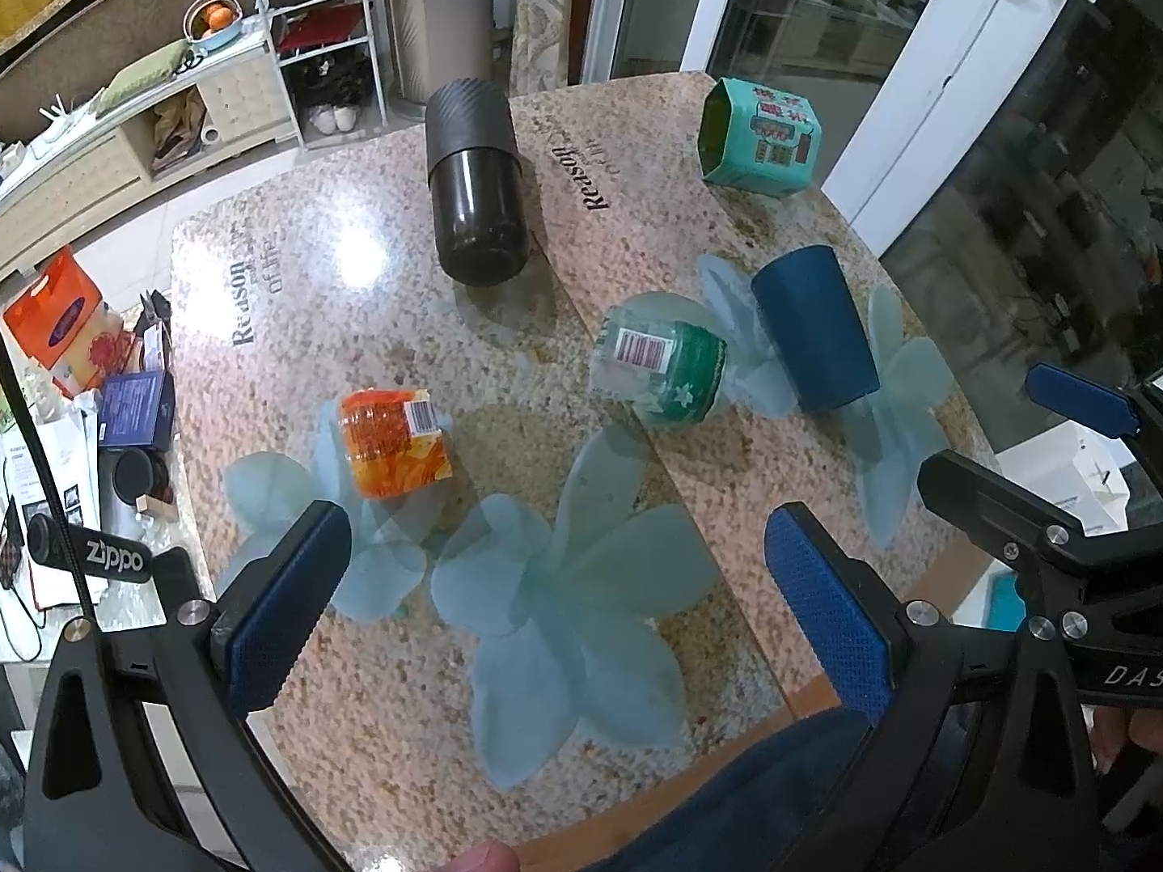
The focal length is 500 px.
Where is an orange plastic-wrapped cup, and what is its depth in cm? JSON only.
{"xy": [394, 438], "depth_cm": 25.4}
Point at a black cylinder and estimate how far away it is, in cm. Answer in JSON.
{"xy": [475, 171], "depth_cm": 33.1}
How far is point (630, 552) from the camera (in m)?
0.30
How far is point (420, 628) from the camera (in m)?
0.26
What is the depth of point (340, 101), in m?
1.38
